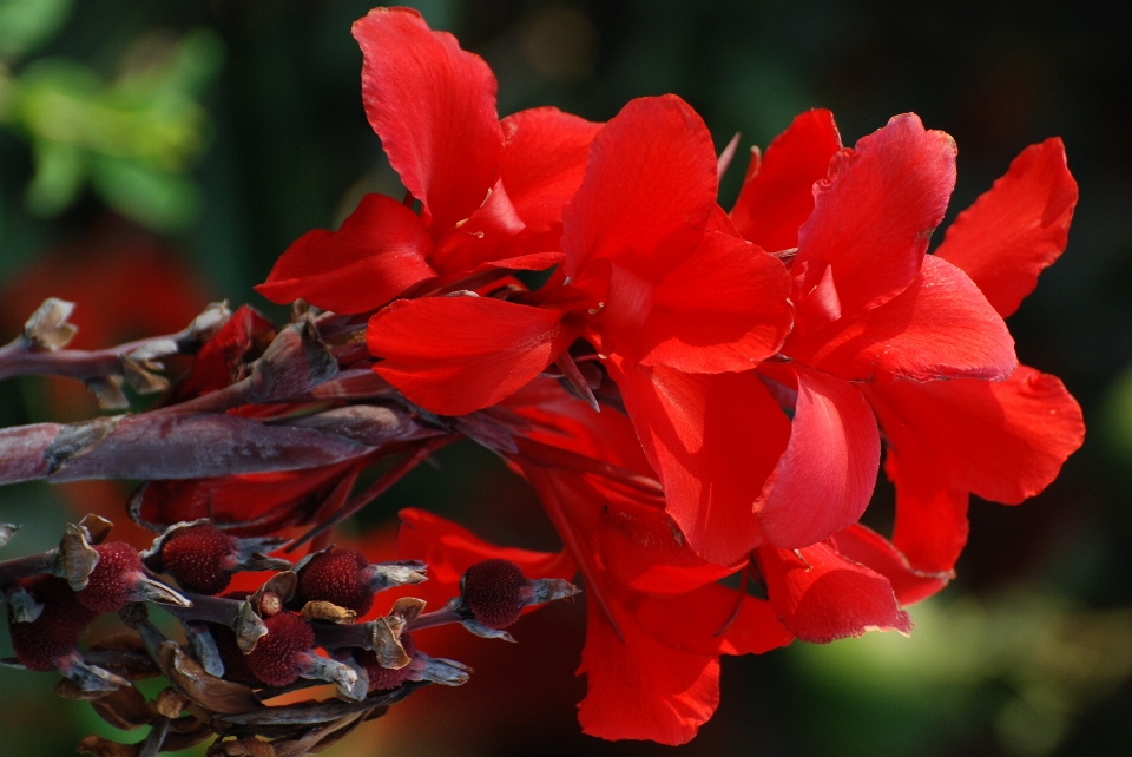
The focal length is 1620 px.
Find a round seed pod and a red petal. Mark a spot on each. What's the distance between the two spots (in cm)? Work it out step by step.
Round seed pod: at (50, 624), depth ~ 29.4 cm
Red petal: at (916, 334), depth ~ 30.7 cm
Difference in the image plane ~ 16.8 cm
Depth difference = 30.7 - 29.4 = 1.3 cm
Total distance = sqrt(difference in the image plane**2 + depth difference**2) = sqrt(16.8**2 + 1.3**2) = 16.9 cm
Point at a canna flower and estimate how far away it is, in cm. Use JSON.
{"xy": [908, 330], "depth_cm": 30.7}
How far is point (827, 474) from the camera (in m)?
0.288
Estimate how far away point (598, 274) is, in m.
0.305
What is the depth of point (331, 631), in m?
0.302
